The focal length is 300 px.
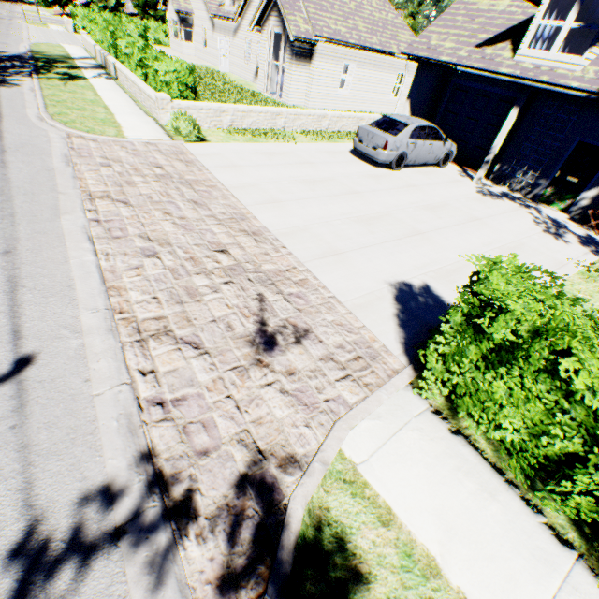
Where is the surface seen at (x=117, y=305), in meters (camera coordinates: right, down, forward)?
(-2.57, 0.09, 4.22)

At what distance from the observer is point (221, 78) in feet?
72.7

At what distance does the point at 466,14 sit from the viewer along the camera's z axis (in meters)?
12.2

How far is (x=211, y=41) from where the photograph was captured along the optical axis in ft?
88.2

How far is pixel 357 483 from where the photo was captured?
294cm

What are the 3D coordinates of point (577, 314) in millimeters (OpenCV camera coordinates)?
(2606, 136, 2812)

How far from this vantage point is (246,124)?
40.8ft

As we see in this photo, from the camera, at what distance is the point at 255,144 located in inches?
439

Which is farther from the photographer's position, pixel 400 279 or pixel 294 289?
pixel 400 279

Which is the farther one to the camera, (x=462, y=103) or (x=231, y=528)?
(x=462, y=103)

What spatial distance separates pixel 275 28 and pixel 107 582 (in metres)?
24.0

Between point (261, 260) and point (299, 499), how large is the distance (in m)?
3.91

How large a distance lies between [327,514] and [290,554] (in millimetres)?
435

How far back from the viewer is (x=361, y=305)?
513 centimetres

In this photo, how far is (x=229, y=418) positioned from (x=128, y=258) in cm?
336

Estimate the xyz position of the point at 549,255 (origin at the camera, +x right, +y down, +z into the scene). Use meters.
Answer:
(6.65, -1.16, 7.96)

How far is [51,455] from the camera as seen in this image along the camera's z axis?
2758 millimetres

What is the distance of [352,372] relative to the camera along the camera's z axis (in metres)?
4.02

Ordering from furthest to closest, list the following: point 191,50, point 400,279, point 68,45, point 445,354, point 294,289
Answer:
point 191,50 → point 68,45 → point 400,279 → point 294,289 → point 445,354

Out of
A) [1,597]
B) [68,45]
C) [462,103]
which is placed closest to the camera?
[1,597]

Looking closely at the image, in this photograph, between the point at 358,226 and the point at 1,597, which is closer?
the point at 1,597

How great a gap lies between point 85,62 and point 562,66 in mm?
23464

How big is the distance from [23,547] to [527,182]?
51.9 ft
